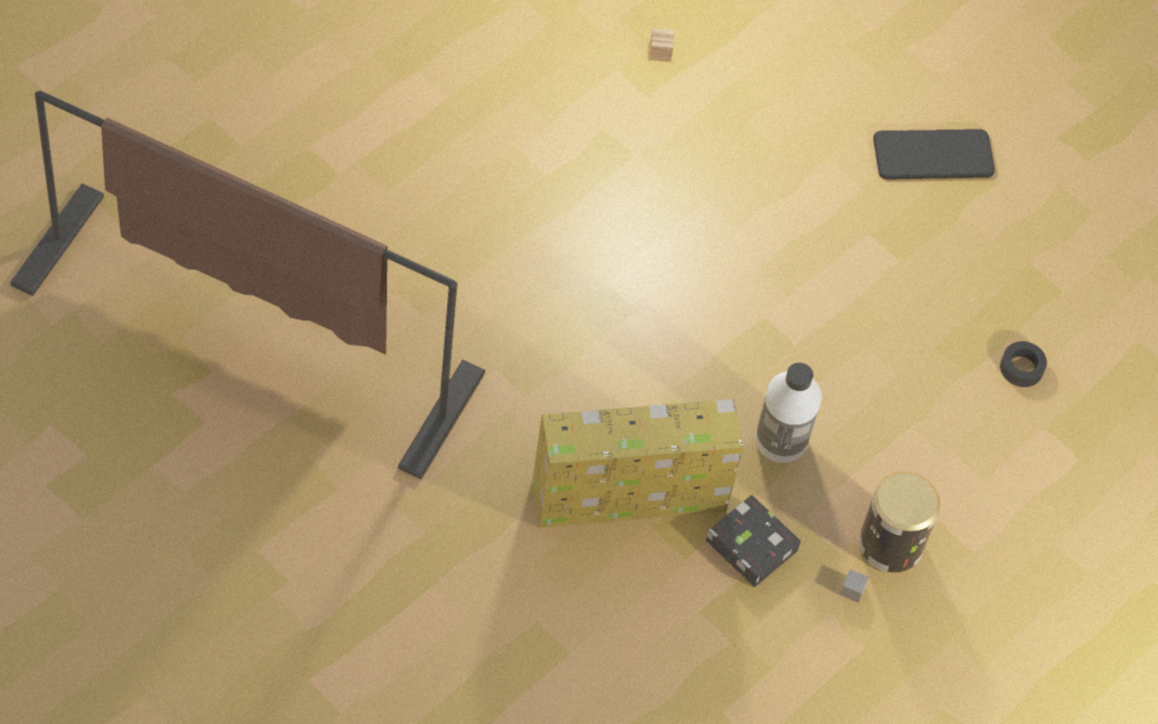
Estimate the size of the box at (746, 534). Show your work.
Physical span ≈ 8.1 cm
Endpoints: (727, 515), (778, 566)
Apparent span = sqrt((778 - 727)^2 + (566 - 515)^2) = 72 px
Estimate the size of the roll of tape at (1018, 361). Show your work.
Physical span ≈ 5.2 cm
Endpoints: (1003, 354), (1043, 373)
Apparent span = sqrt((1043 - 1003)^2 + (373 - 354)^2) = 44 px
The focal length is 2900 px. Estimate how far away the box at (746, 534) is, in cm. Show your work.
Depth = focal length * physical span / apparent span = 2900 * 8.1 / 72 = 326.2 cm
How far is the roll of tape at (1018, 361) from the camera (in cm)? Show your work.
Depth = focal length * physical span / apparent span = 2900 * 5.2 / 44 = 342.7 cm
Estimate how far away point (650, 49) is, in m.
3.603
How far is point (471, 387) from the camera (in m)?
3.338
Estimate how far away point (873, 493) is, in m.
3.322
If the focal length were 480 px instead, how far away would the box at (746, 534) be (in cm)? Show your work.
Depth = focal length * physical span / apparent span = 480 * 8.1 / 72 = 54.0 cm
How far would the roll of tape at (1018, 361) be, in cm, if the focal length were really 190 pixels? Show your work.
Depth = focal length * physical span / apparent span = 190 * 5.2 / 44 = 22.5 cm
